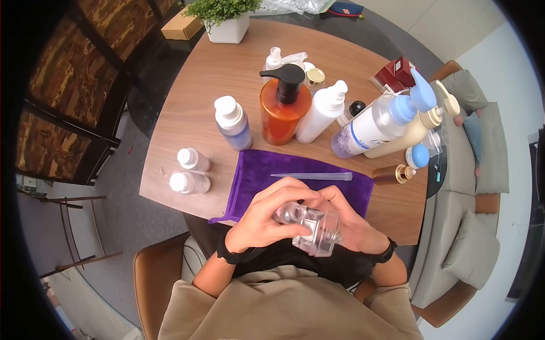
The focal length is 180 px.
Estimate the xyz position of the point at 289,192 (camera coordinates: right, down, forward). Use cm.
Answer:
(0.7, 3.1, 22.3)

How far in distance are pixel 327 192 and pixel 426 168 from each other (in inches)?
15.11

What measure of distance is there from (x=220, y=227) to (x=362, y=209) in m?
0.32

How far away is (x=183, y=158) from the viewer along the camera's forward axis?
0.22 meters

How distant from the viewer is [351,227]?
0.781 feet

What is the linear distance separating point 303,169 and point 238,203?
139mm

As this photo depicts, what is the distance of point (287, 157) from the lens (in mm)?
335

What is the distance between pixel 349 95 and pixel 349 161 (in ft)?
0.53

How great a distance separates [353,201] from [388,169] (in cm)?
12.2

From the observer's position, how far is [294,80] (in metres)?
0.17

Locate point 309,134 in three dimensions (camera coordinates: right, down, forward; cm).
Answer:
(4.5, -6.0, 30.7)

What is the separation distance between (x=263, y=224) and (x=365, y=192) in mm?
231

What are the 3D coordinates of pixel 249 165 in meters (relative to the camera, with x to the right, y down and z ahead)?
(-0.064, -0.004, 0.324)

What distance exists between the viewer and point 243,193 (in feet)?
1.05

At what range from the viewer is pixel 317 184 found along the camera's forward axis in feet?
1.12

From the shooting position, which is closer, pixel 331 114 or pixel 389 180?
pixel 331 114

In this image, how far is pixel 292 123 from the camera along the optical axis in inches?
11.63

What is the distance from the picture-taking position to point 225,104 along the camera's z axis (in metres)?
0.18

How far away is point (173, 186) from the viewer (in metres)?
0.21

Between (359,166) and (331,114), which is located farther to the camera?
(359,166)

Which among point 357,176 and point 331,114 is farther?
point 357,176
